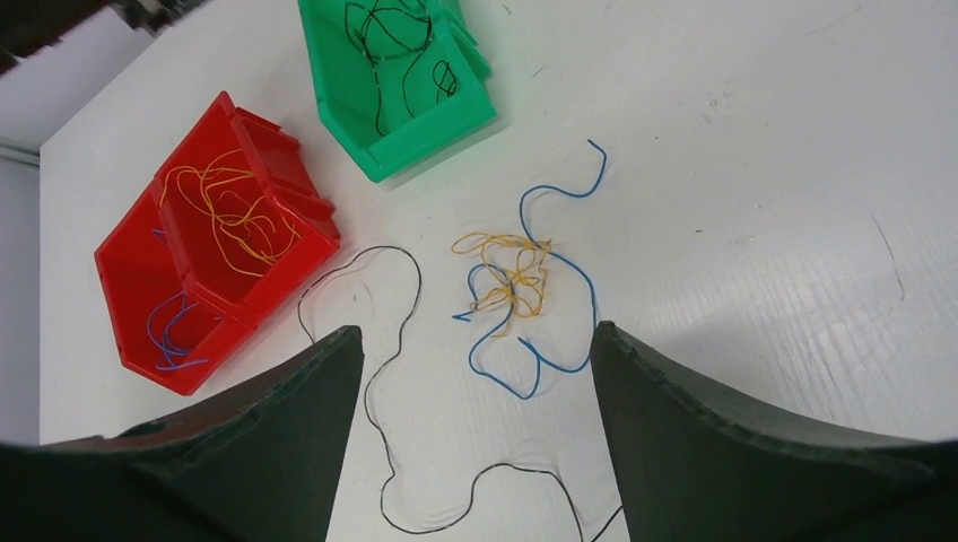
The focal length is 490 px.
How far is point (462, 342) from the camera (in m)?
0.38
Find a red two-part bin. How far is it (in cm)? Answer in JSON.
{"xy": [174, 253], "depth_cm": 44.0}
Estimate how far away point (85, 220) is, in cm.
70.0
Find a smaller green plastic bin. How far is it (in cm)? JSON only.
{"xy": [397, 62], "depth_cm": 44.9}
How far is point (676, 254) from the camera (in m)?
0.32
